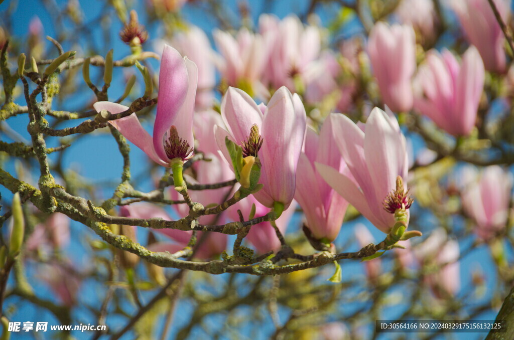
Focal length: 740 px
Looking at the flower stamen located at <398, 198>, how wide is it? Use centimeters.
1.7 centimetres.
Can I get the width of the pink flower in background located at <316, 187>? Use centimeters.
4.0 centimetres.
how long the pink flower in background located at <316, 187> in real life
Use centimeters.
8.7 centimetres.
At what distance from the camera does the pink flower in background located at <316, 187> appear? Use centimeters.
53.9 centimetres.
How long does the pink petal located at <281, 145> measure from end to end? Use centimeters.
8.0 centimetres.
